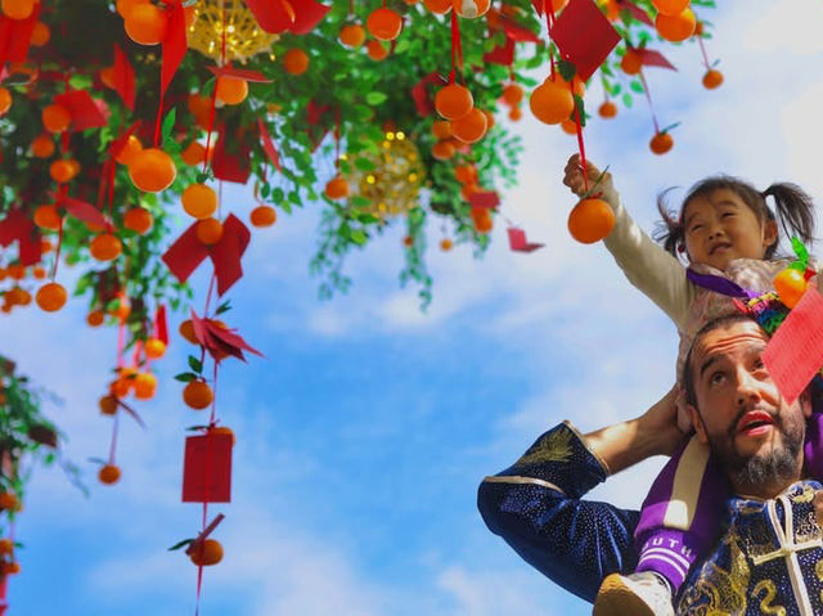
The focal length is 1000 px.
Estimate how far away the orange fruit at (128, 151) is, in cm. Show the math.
Endpoints: (138, 138), (117, 162)
Physical size ≈ 6.6 cm
Size in the image = √((138 - 117)² + (162 - 138)²) = 32 px
Depth = focal length · physical size / size in the image = 1000 · 6.6 / 32 = 206.2 cm
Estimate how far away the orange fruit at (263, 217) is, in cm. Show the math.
Endpoints: (249, 216), (276, 216)
Physical size ≈ 7.5 cm
Size in the image = 276 - 249 = 27 px
Depth = focal length · physical size / size in the image = 1000 · 7.5 / 27 = 277.8 cm
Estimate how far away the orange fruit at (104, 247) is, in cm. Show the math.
Endpoints: (89, 247), (122, 247)
Physical size ≈ 8.1 cm
Size in the image = 122 - 89 = 33 px
Depth = focal length · physical size / size in the image = 1000 · 8.1 / 33 = 245.5 cm
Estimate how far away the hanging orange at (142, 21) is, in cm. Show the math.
Endpoints: (145, 1), (145, 45)
Physical size ≈ 6.5 cm
Size in the image = 45 - 1 = 44 px
Depth = focal length · physical size / size in the image = 1000 · 6.5 / 44 = 147.7 cm
